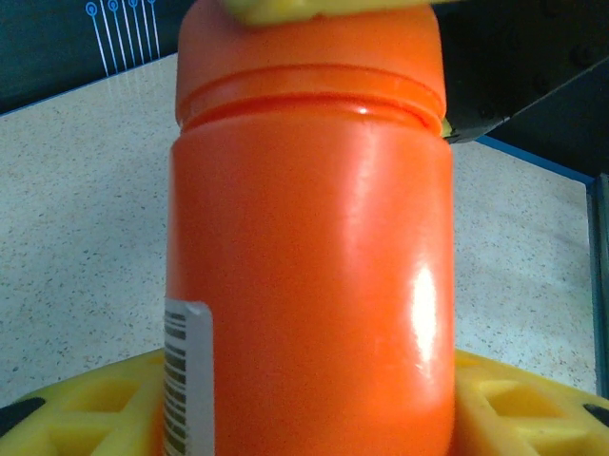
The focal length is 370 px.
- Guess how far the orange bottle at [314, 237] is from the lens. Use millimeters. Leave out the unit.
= 52
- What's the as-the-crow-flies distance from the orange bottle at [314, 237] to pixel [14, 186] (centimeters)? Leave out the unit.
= 45
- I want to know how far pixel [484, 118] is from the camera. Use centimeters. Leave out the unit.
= 13
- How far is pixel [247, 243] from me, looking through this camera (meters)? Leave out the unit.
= 0.05
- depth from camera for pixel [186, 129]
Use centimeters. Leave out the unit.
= 7
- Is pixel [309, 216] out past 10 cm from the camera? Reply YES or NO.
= NO
